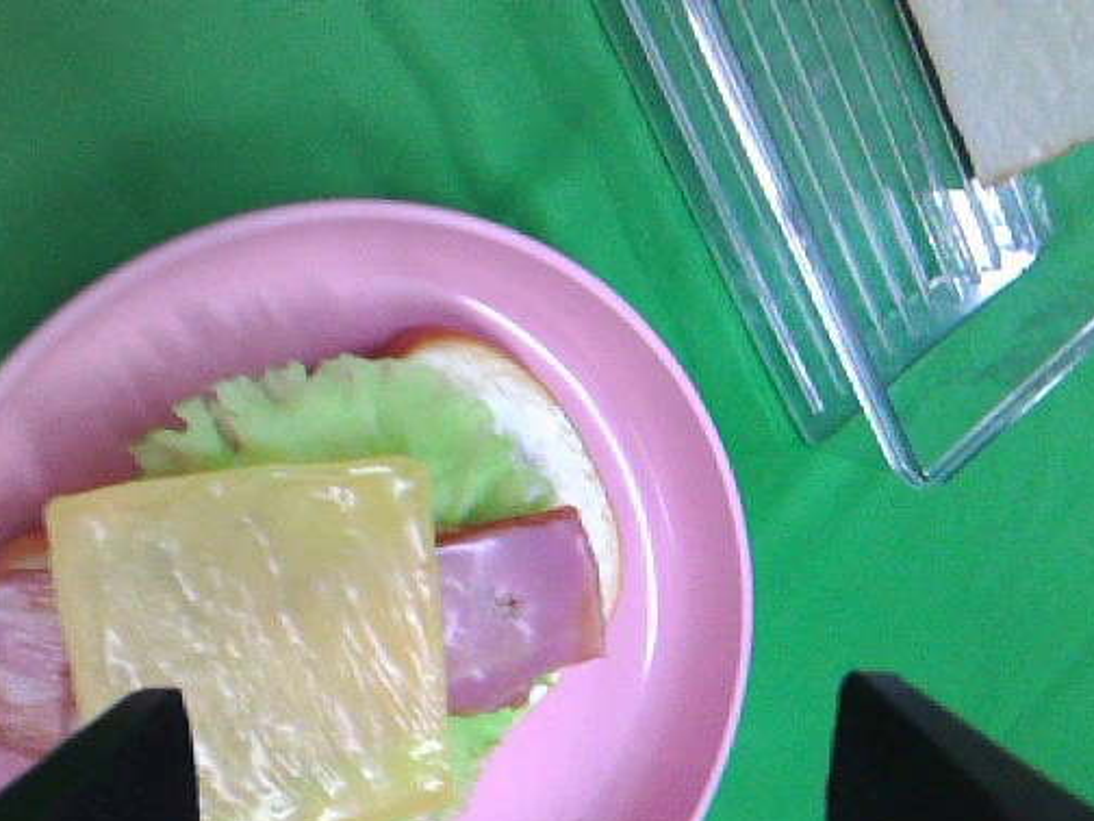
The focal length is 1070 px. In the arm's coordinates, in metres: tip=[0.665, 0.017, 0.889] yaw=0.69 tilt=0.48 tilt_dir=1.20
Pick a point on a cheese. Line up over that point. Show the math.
Cheese: pixel (268, 591)
Where the gripper would land: (252, 541)
Gap right in the picture: about 0.003 m
Gap up in the picture: about -0.012 m
Picture right, in the arm's axes = (cos(yaw), sin(yaw)) = (cos(0.69), sin(0.69)) = (0.771, 0.637)
Picture up, in the arm's axes = (-sin(yaw), cos(yaw)) = (-0.637, 0.771)
Move = gap right * picture right + gap up * picture up = 0.003 * (0.771, 0.637) + (-0.012) * (-0.637, 0.771) = (0.010, -0.007) m
New position = tip + move = (0.665, 0.017) + (0.010, -0.007) = (0.675, 0.010) m
Length of the move = sqrt(0.010^2 + (-0.007)^2) = 0.012 m
Lined up to begin with (within 0.02 m)? 0.012 < 0.02, so yes
